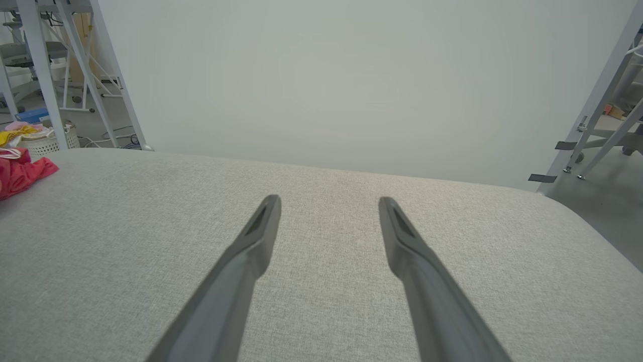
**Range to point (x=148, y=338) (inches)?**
About 7.7 inches

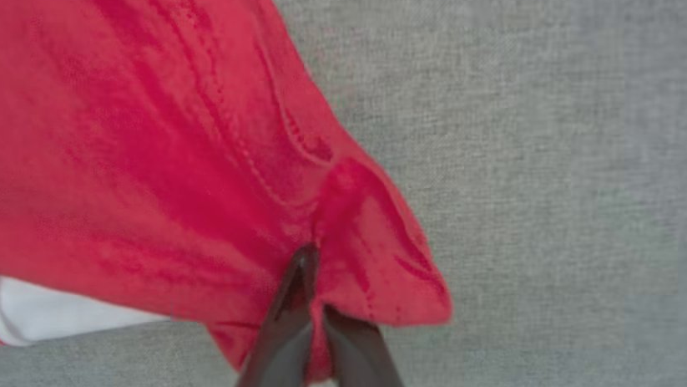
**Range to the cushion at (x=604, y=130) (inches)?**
About 4.9 inches

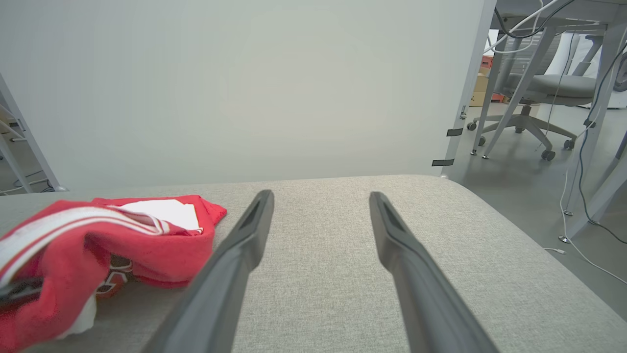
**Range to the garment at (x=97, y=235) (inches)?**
About 6.8 inches

